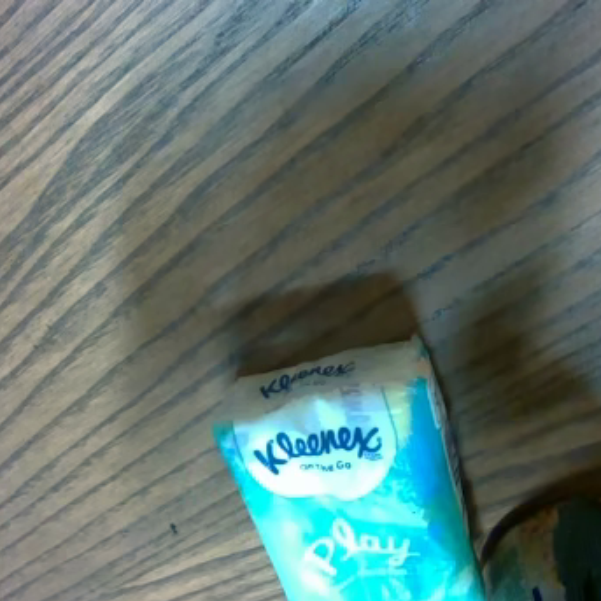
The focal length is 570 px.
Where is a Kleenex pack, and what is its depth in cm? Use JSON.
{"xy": [332, 435], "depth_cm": 12.8}
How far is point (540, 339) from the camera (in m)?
0.140
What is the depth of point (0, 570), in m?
0.204
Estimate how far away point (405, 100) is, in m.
0.125
